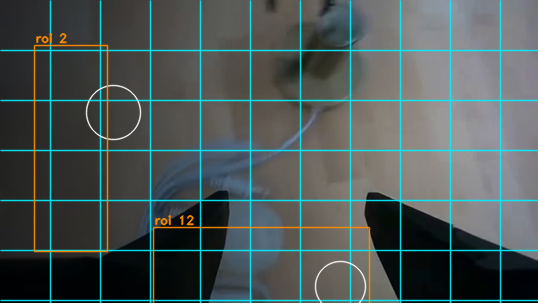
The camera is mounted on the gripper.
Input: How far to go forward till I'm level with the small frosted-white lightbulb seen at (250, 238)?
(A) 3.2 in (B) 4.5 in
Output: (B)
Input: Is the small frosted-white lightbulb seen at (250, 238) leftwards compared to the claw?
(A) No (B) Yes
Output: (B)
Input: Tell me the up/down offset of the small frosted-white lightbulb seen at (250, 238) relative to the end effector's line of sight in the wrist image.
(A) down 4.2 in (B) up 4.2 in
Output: (A)
